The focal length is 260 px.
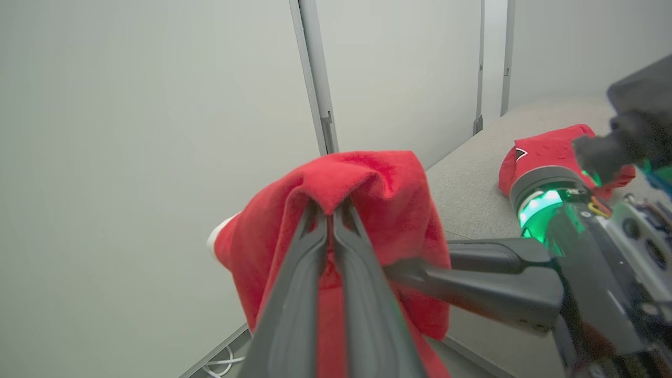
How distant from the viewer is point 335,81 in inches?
27.34

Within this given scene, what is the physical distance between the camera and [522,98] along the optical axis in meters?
1.281

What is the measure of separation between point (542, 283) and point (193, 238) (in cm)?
55.8

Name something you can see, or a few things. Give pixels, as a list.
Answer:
- cloth (378, 194)

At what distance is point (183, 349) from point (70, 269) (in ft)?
0.930

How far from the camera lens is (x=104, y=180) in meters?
0.395

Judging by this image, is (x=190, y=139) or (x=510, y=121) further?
(x=510, y=121)

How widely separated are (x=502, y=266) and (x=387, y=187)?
0.202 ft

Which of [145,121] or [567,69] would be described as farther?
[567,69]

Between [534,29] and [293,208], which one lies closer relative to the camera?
[293,208]

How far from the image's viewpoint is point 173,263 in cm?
49.0

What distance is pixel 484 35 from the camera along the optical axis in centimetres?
127.7

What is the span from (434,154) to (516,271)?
45.46 inches

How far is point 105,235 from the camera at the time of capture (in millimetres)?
408

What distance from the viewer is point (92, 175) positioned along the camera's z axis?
38.3cm

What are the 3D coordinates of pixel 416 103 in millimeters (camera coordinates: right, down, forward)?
(309, -299, 990)

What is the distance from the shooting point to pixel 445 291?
10.5cm

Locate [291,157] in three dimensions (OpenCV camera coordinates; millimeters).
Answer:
(-112, -58, 641)
